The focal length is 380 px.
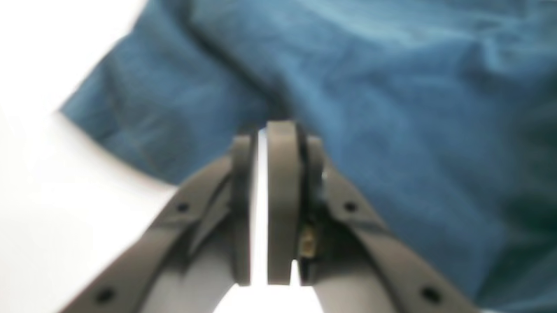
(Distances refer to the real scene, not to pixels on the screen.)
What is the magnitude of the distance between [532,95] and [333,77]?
12.0cm

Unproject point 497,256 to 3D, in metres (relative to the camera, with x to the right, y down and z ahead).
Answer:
(0.108, 0.050, 0.187)

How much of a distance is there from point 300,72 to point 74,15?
167 mm

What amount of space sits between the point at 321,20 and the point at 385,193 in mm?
92

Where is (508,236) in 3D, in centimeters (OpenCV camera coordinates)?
(11.5, 4.0, 19.0)

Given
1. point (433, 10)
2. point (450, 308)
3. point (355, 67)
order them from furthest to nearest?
1. point (433, 10)
2. point (355, 67)
3. point (450, 308)

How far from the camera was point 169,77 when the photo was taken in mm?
207

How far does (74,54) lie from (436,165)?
22.5 cm

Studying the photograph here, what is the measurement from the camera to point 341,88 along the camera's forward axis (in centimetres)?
18.7

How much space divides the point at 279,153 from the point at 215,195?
0.065 ft

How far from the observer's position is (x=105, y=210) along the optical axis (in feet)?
0.67

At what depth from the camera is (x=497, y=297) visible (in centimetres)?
18.0

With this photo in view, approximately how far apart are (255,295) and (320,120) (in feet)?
0.31

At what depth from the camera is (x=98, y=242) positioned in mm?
199

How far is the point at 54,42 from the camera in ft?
0.80

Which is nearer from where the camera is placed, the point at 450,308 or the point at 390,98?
the point at 450,308

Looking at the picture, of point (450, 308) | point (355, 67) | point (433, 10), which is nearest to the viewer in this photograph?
point (450, 308)

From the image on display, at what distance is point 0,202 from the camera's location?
205 mm

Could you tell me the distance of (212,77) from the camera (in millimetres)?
203

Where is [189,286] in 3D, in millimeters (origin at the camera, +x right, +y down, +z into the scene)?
(-18, 27, 77)

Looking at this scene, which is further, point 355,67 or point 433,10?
point 433,10

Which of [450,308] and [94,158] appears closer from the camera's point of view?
[450,308]

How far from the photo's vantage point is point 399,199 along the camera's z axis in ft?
0.60
